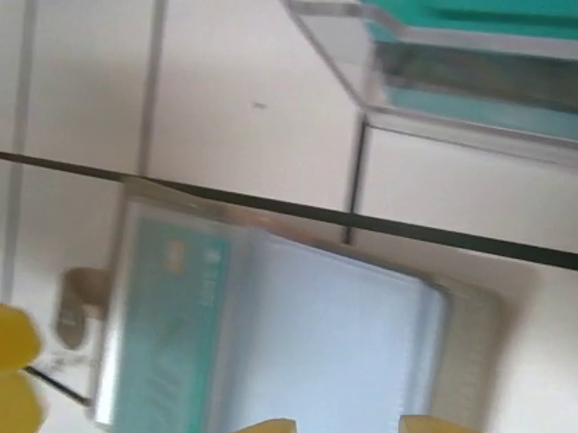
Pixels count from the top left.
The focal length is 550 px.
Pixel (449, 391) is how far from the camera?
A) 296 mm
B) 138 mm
B

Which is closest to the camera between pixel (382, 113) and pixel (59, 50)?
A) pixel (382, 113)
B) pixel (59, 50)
A

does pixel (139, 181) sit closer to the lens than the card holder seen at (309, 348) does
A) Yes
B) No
B

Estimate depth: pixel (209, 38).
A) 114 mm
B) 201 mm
B

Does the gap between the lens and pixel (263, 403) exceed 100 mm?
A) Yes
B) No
A

